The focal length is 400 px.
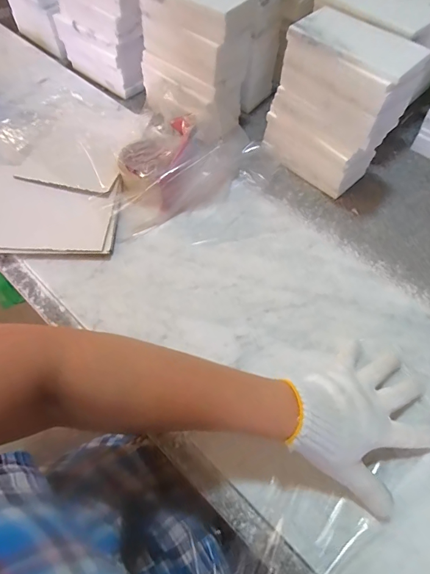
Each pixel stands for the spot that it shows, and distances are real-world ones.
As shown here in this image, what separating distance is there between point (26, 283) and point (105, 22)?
0.44m

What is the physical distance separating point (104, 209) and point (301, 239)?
0.884 feet

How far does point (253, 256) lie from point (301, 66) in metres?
0.25

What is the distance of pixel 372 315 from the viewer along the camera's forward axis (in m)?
0.48

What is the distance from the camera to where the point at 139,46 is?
0.65 metres

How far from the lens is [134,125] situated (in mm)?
619

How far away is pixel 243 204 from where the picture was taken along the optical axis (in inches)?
22.35

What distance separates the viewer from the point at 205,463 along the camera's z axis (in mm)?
403

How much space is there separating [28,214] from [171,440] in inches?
14.29

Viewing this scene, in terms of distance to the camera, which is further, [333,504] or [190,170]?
[190,170]

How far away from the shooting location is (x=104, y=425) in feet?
1.02

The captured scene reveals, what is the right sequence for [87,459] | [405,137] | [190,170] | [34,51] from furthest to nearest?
[34,51], [405,137], [190,170], [87,459]

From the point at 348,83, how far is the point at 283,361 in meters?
0.34

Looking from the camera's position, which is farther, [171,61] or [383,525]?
[171,61]

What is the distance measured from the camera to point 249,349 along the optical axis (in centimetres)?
46.0

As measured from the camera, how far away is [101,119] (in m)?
0.65

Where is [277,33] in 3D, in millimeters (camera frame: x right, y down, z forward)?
(103, -417, 637)

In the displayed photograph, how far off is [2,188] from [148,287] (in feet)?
0.93

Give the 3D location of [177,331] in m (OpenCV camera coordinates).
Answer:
(-0.044, 0.052, 0.473)

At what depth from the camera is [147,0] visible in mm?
564

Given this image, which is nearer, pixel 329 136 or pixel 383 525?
pixel 383 525

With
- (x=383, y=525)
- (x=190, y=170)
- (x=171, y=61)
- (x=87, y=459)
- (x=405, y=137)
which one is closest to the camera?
(x=383, y=525)

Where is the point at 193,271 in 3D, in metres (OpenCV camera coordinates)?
(-0.027, -0.021, 0.511)
